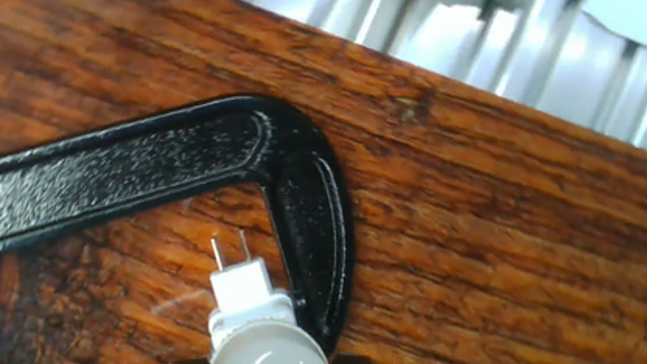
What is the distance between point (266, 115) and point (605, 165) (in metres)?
0.18

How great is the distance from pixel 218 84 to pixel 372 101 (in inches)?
3.16

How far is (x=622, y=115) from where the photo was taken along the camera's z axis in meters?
0.39

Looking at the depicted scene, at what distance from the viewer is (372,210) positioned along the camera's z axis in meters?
0.37

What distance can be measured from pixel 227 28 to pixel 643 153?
230 millimetres

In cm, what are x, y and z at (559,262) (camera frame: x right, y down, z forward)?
(12.5, 4.2, 38.3)

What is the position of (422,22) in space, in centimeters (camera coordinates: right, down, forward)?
(5.2, -8.3, 37.0)

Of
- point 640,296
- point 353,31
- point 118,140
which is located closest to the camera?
point 118,140

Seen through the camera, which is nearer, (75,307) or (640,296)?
(75,307)

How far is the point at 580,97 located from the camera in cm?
38.2

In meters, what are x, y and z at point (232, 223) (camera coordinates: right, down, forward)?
(-0.047, 0.021, 0.361)

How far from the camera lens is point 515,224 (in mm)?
379

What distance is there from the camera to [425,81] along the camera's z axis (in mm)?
369

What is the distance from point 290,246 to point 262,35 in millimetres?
109

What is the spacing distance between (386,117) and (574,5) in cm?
11.7

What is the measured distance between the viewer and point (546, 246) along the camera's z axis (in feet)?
1.25

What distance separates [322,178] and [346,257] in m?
0.04

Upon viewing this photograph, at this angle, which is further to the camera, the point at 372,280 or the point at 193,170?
the point at 372,280

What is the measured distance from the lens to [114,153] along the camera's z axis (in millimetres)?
341

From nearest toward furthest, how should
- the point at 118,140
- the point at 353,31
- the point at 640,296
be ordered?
the point at 118,140 → the point at 353,31 → the point at 640,296

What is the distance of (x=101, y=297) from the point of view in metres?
0.35

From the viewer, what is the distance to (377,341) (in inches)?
14.66
